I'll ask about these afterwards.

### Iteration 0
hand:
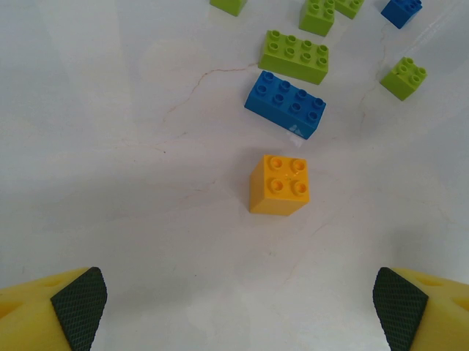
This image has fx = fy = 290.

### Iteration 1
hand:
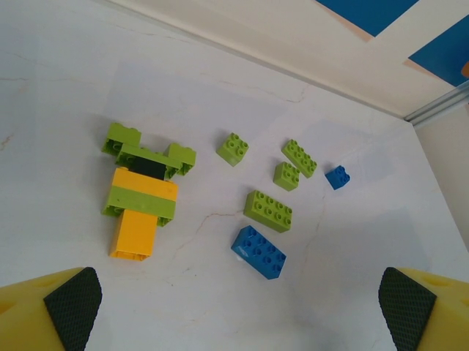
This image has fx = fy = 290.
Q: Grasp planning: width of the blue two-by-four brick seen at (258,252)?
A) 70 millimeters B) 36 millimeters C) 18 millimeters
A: B
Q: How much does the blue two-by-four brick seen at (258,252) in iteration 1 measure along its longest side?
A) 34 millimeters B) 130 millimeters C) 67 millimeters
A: C

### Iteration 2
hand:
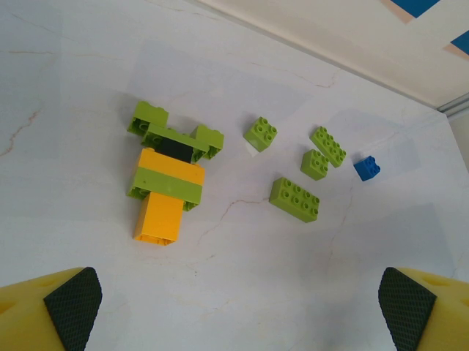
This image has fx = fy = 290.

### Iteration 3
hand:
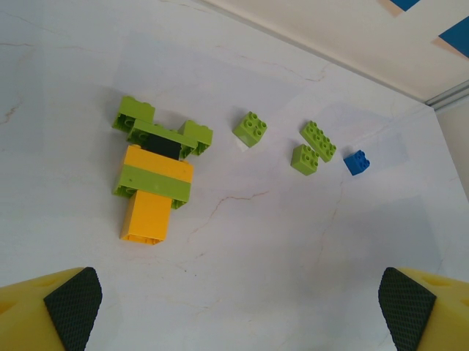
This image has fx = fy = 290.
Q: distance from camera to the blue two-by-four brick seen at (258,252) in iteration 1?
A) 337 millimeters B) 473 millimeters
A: A
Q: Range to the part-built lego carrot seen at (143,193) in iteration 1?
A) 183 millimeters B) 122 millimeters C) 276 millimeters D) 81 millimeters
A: C
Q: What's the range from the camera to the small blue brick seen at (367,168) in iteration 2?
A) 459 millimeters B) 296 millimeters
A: A
